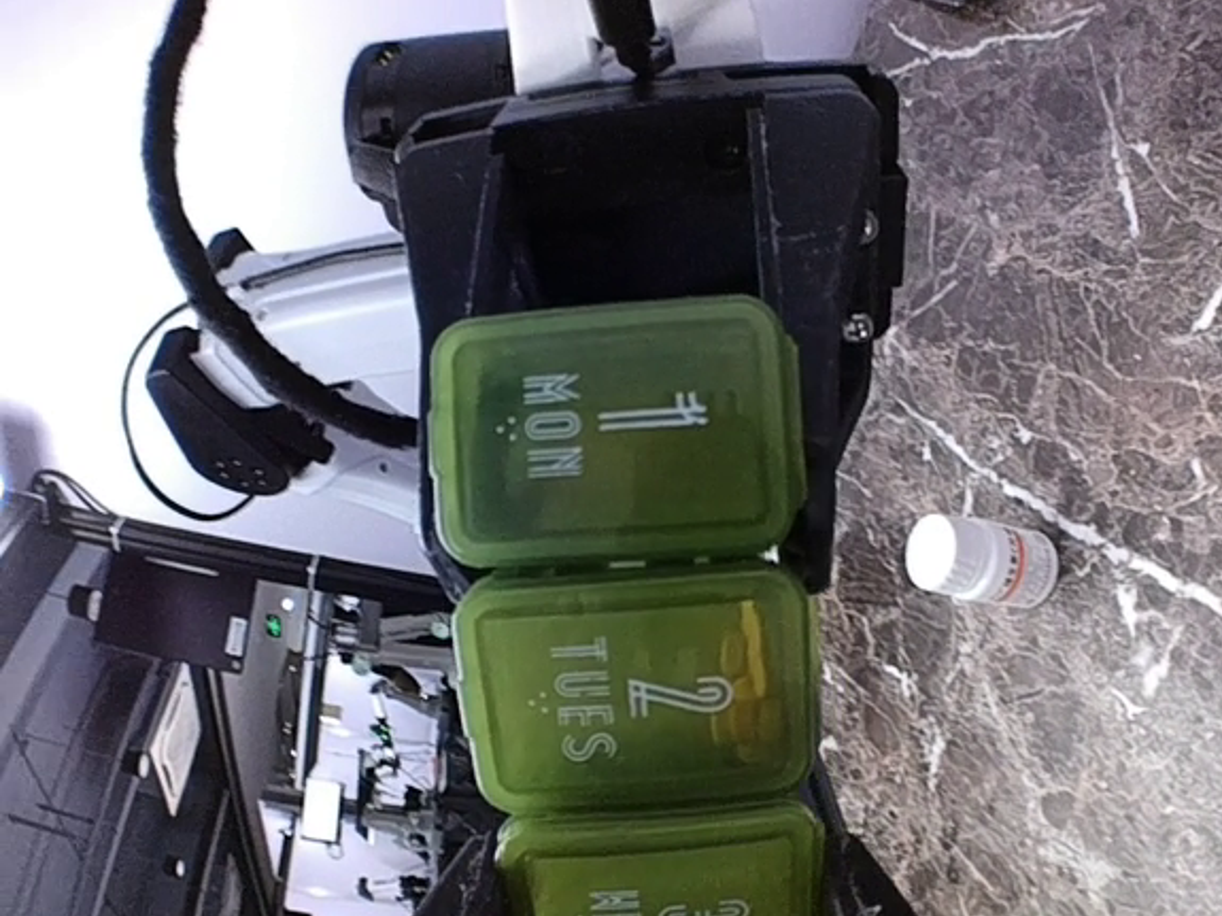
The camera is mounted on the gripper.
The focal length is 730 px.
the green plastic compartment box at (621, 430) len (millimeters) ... 42
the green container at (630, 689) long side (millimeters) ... 41
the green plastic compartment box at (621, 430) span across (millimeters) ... 28
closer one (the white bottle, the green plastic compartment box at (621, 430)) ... green plastic compartment box
